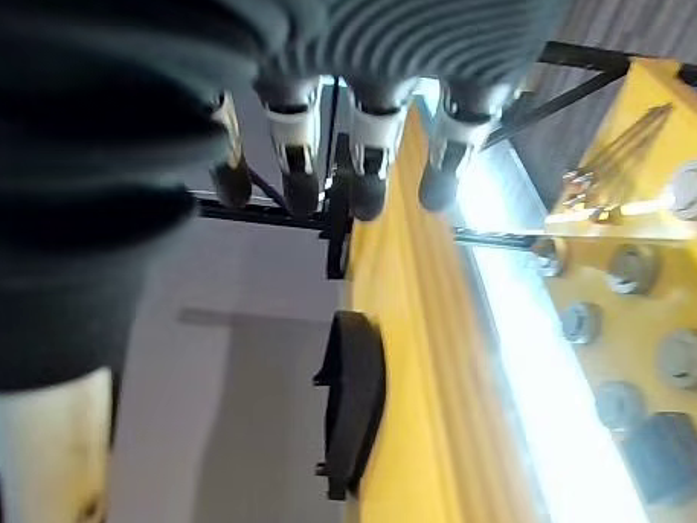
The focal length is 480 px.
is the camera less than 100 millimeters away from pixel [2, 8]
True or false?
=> true
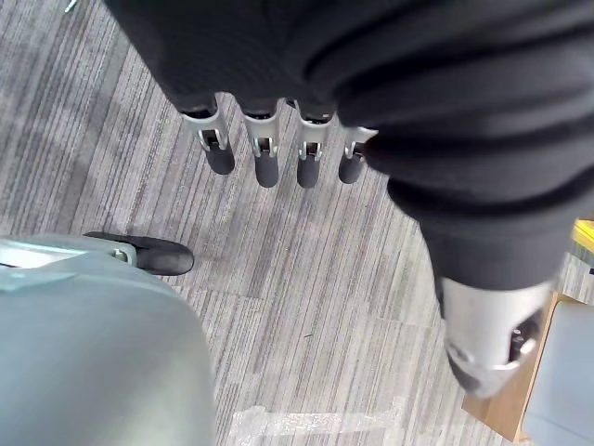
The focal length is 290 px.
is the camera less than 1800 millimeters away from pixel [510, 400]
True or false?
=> true
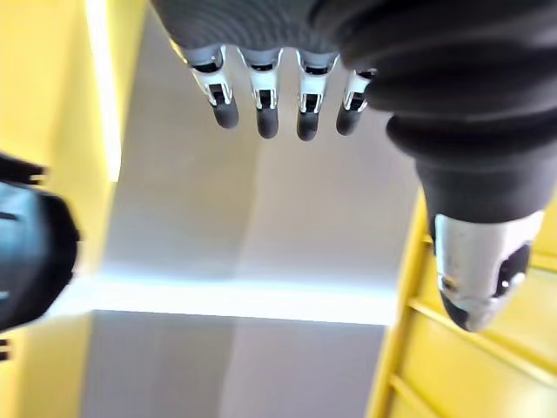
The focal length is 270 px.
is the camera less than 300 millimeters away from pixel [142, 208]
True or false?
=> false
